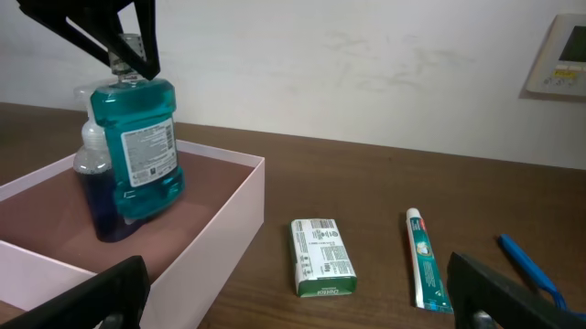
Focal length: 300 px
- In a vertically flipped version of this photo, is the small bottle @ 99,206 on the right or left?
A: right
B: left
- B
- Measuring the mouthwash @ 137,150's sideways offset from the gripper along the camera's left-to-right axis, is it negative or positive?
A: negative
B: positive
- A
